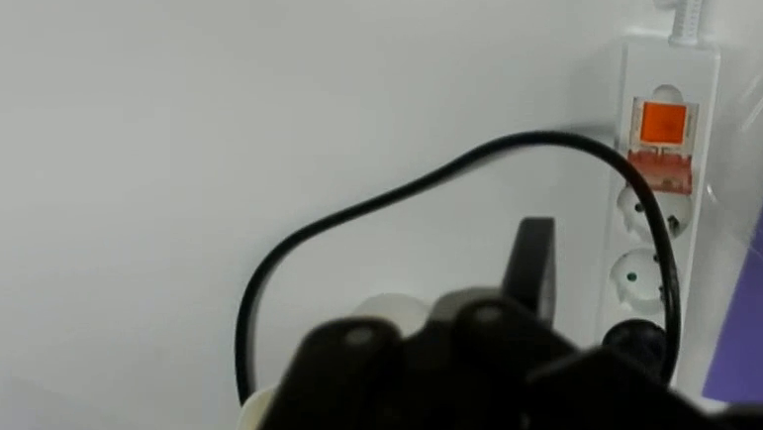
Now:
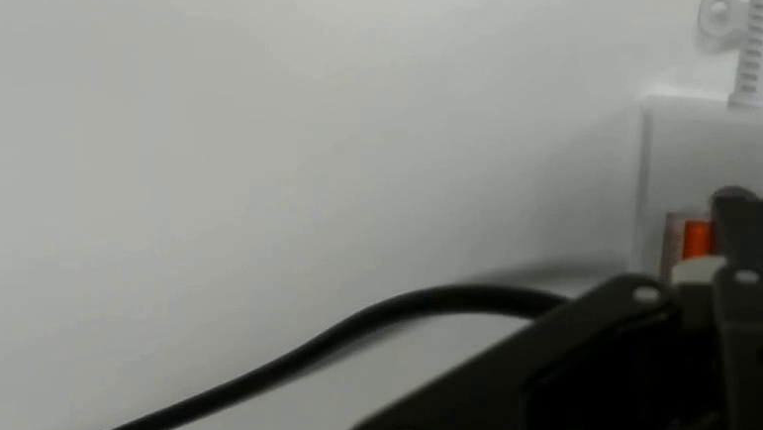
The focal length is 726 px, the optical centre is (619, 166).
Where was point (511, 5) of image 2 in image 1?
out of view
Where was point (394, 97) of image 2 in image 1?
[490, 30]
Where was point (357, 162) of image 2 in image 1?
[469, 65]
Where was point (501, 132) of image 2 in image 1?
[548, 50]
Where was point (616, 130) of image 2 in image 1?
[610, 51]
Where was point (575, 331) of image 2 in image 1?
on the gripper
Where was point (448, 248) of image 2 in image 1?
[518, 113]
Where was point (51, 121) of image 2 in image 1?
[300, 39]
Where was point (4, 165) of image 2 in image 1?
[273, 63]
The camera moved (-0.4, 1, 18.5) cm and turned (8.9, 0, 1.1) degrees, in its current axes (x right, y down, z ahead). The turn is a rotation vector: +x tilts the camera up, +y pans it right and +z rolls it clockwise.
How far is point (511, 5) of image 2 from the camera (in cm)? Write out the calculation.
Match in image 1: out of view, so can't triangulate
Depth by eye ≈ 20.8 cm
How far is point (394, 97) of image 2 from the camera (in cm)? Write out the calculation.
Match in image 1: (490, 30)
Lens distortion: small
With the camera's turn undone = (490, 30) rotated by (-8.9, 0, -1.1) degrees = (491, 147)
Parallax in x = 491 − 394 = 97 px
Pixels from centre = 491 − 619 = -128 px
Depth = (focal length × move right − pixels from centre × move ahead) ÷ parallax = (726 × (-0.4) − (-128) × 18.5) ÷ 97 = (-290.4 − (-2368)) ÷ 97 = 2077.6 ÷ 97 = 21.4 cm
